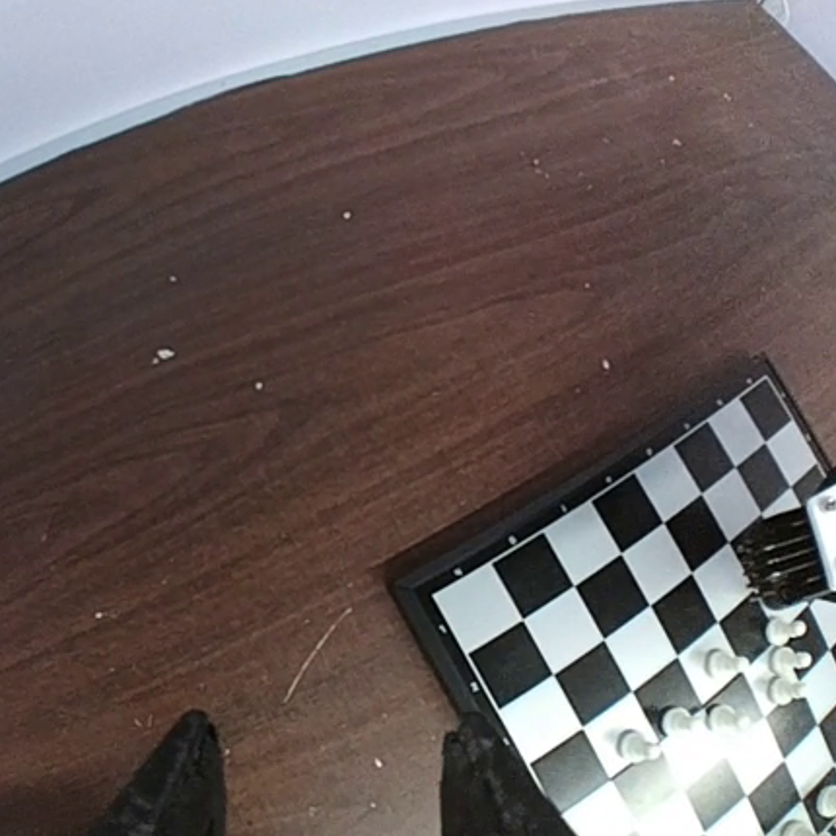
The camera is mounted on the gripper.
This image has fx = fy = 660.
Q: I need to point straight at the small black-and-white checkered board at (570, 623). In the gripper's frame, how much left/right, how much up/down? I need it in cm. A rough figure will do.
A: 12 cm to the right, then 13 cm down
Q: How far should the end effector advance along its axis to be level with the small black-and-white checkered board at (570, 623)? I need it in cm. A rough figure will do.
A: 16 cm
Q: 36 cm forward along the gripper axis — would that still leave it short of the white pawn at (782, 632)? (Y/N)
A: N
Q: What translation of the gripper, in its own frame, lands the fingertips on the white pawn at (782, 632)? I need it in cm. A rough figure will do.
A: 25 cm to the right, then 14 cm down, then 15 cm forward
